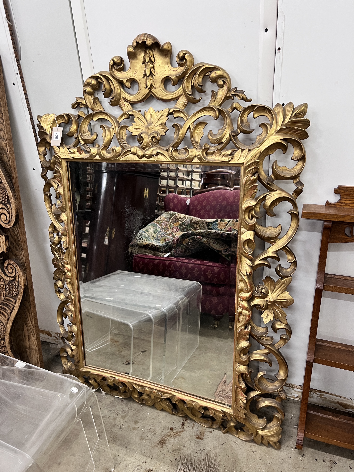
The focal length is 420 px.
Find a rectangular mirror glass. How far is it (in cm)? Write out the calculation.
Location: (158, 270)
Edges: (139, 163), (179, 389)
Size in pixels = sqrt((179 - 139)**2 + (389 - 163)**2) = 230 px
Physical size ~ 90.7 cm
Distance = focal length * physical size / size in pixels = 420 * 90.7 / 230 = 165.6 cm
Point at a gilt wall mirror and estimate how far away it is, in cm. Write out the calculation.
Location: (173, 240)
Edges: (142, 34), (205, 425)
Size in pixels = sqrt((205 - 142)**2 + (425 - 34)**2) = 396 px
Physical size ~ 150.9 cm
Distance = focal length * physical size / size in pixels = 420 * 150.9 / 396 = 160.0 cm
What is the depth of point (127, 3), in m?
1.485
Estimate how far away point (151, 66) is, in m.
1.506
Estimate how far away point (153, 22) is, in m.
1.478
